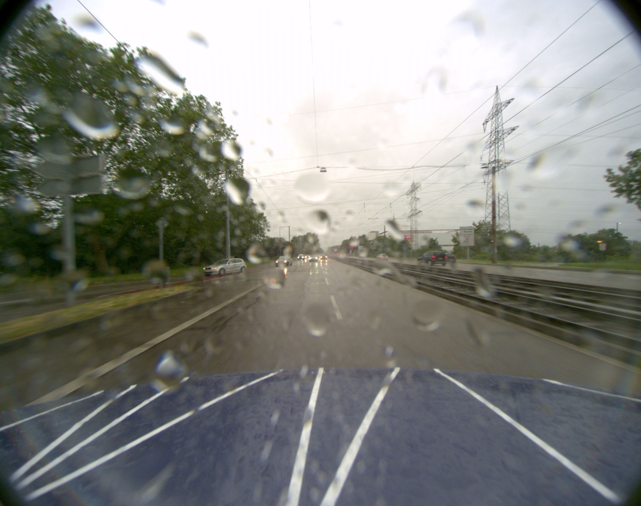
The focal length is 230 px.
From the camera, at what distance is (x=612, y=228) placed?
4023cm

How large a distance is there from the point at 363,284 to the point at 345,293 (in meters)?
2.92

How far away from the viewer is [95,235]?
58.6ft

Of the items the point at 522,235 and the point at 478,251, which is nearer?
the point at 522,235

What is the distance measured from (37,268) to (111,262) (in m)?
4.84

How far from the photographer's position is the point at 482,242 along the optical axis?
153 ft

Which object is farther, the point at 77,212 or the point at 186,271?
the point at 186,271

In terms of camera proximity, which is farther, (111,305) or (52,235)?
(52,235)

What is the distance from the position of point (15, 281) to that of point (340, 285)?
18.8 metres

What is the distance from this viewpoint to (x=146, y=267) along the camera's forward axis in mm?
24494

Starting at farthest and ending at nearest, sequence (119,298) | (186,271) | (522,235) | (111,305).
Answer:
(522,235)
(186,271)
(119,298)
(111,305)

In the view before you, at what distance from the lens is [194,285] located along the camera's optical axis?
13130 millimetres

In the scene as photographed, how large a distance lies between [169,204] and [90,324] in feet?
61.2

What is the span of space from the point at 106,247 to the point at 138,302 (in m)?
16.0

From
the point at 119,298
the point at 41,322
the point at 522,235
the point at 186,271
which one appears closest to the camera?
the point at 41,322

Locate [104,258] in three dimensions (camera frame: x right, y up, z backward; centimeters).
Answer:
(-1802, -26, -1870)

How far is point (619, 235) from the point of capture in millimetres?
41102

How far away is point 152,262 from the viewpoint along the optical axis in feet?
84.6

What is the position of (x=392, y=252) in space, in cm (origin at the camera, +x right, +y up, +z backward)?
(2374, 85, -7589)

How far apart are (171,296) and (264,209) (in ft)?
90.8

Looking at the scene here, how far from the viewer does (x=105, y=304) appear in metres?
7.61

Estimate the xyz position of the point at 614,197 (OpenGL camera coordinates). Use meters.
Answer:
(24.39, 4.82, -18.75)

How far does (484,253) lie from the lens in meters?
44.5
